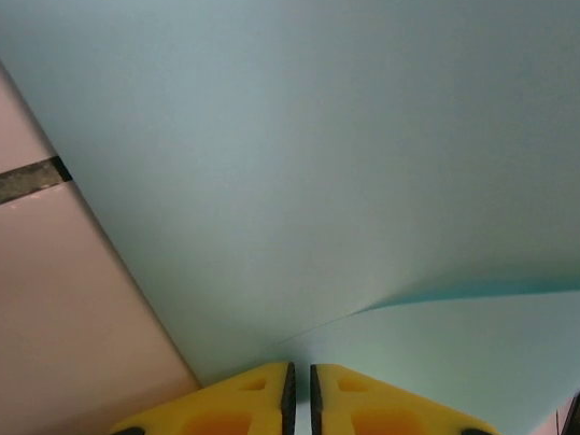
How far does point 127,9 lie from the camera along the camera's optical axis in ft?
0.22

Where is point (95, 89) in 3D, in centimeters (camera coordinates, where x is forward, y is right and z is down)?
(6.7, -3.1, -2.0)

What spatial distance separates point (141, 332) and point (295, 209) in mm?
36

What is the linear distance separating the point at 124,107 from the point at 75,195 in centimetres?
1.6

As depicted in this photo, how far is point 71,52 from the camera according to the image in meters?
0.07

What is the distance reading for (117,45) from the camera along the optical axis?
6.8 centimetres

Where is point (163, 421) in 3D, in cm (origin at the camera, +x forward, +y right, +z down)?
(6.5, -2.0, 3.2)

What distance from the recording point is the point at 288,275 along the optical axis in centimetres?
8.7

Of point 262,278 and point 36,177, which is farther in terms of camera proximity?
point 262,278

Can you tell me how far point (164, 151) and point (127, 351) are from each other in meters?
0.04

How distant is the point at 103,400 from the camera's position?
0.07 meters

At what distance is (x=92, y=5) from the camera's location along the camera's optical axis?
6.6 cm

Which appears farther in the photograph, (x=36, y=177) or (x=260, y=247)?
(x=260, y=247)

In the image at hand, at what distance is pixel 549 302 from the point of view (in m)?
0.09

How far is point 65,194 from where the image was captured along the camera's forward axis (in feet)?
0.22

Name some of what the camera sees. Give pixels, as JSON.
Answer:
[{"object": "paper", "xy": [310, 150]}]

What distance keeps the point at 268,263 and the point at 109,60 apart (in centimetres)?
4.5
